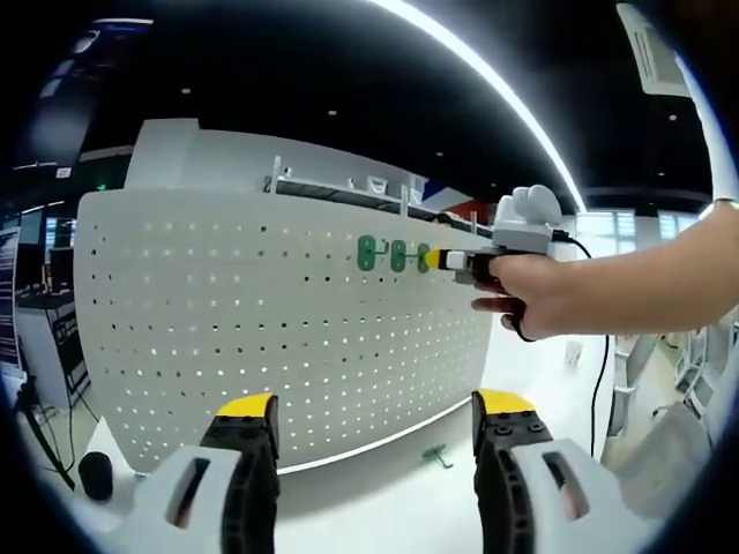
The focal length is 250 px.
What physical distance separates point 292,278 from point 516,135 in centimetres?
347.6

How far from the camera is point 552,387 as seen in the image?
0.497 meters

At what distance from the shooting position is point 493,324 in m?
1.262

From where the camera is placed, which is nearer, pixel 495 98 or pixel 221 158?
pixel 495 98

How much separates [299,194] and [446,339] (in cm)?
243.6

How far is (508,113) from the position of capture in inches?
78.55

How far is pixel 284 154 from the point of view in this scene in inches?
97.71

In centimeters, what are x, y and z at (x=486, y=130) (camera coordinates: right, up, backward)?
(143.0, 190.2, -240.1)

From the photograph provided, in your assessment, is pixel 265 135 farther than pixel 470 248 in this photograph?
Yes

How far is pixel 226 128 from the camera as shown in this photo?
6.701ft

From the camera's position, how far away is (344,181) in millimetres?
2944

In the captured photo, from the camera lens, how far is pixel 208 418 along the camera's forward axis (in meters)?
0.204

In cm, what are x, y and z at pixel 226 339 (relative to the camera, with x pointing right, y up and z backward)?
(-15.3, -6.1, -21.9)

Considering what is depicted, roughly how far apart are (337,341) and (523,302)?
0.739 ft

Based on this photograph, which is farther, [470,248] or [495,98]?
[495,98]

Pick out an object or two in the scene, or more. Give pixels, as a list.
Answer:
- white table (380, 508)

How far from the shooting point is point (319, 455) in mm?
290

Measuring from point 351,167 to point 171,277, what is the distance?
318.7cm
